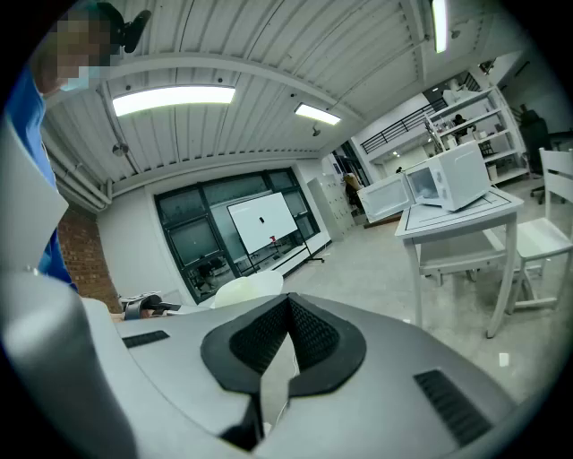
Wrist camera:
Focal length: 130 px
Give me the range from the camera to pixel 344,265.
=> 1.84 m
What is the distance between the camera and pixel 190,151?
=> 1.60 m
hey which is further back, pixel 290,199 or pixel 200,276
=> pixel 290,199
